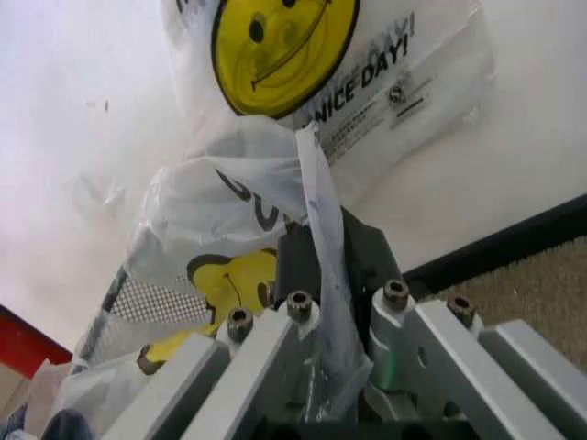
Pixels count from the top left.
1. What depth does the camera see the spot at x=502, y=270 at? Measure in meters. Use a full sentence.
In camera coordinates, the spot at x=502, y=270 has a depth of 0.428 m.
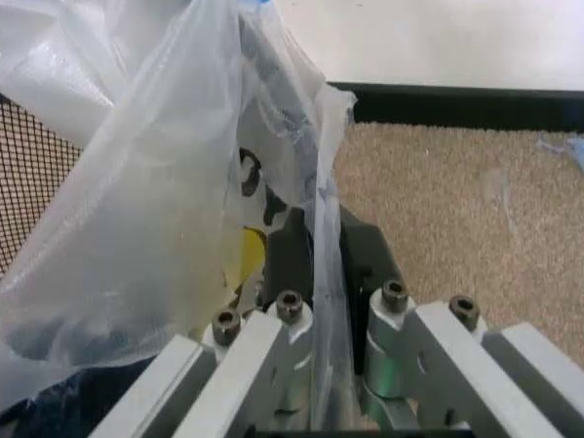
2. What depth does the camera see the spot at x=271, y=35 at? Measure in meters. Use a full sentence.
In camera coordinates, the spot at x=271, y=35 has a depth of 0.131 m.
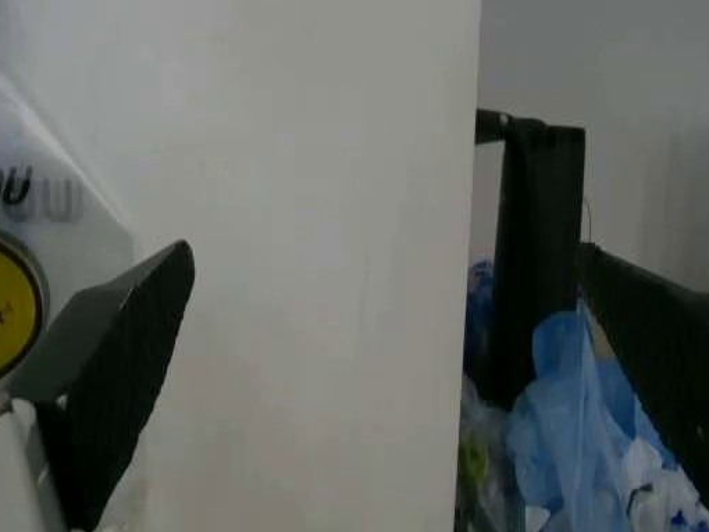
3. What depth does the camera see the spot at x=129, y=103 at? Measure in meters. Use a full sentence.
In camera coordinates, the spot at x=129, y=103 has a depth of 0.412 m.
